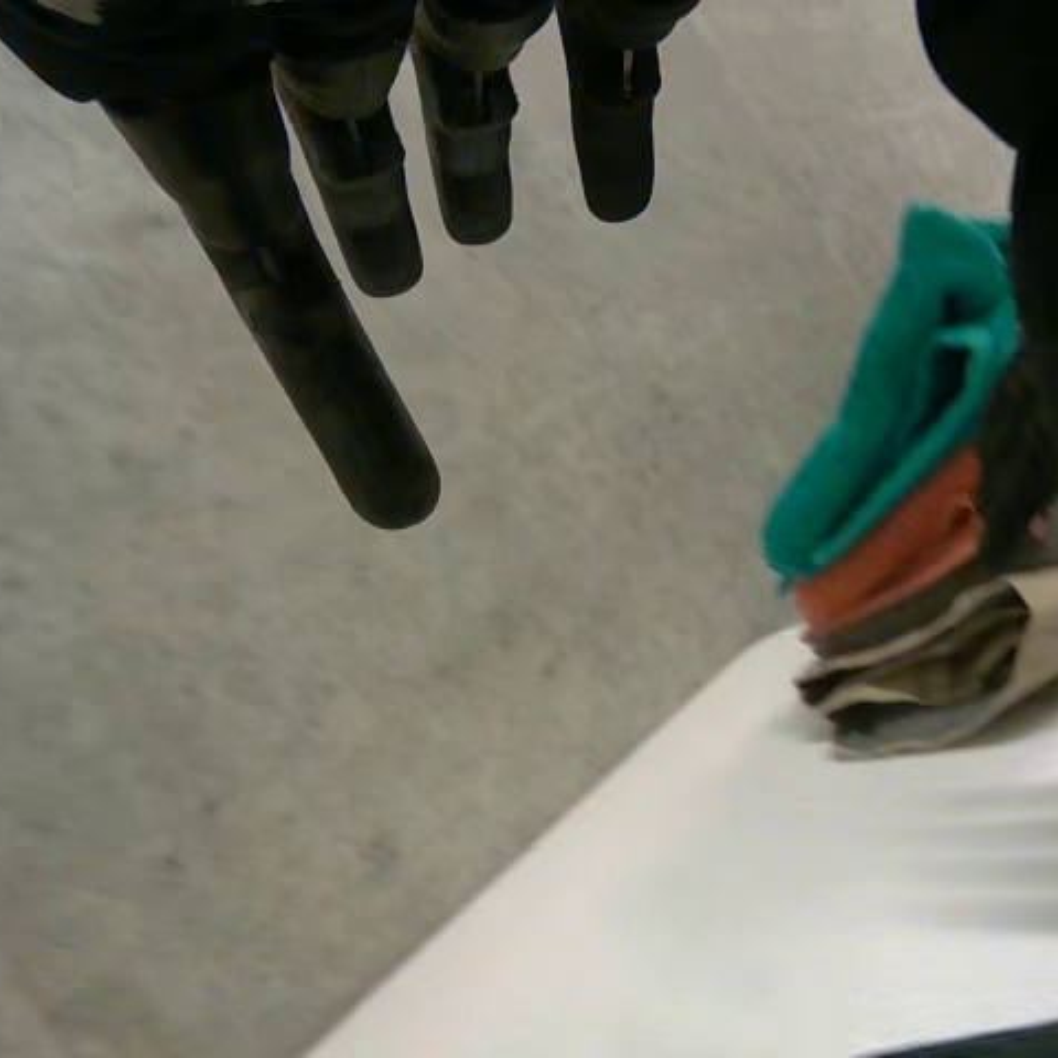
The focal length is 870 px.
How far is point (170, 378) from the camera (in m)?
0.63
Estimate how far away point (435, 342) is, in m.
0.78
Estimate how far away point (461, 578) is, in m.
0.72
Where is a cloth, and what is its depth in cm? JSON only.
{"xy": [937, 347], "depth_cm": 41.3}
